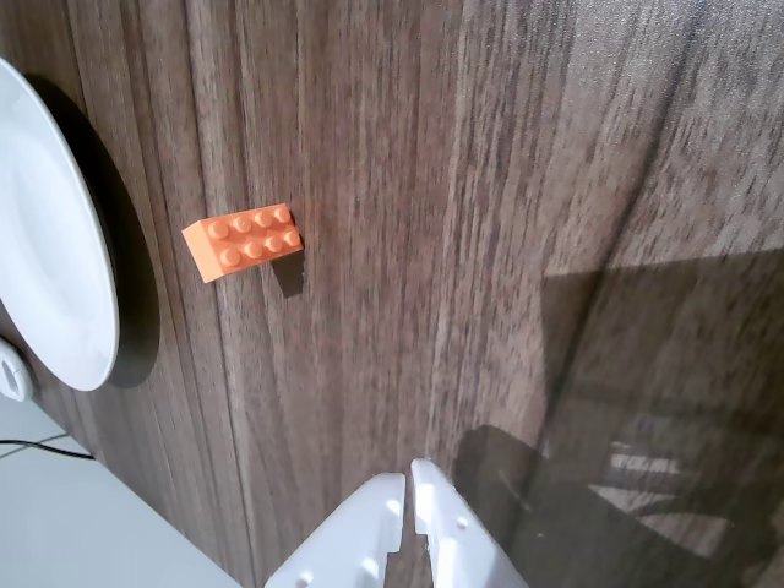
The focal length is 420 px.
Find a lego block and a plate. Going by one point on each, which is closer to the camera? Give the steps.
Lego block: pixel (243, 240), depth ≈ 12.5 cm
Plate: pixel (49, 245), depth ≈ 26.3 cm
Compare the depths: 12.5 < 26.3
Closer to the camera: lego block
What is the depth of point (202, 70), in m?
0.148
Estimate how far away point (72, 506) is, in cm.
39.1
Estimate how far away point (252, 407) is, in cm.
20.0
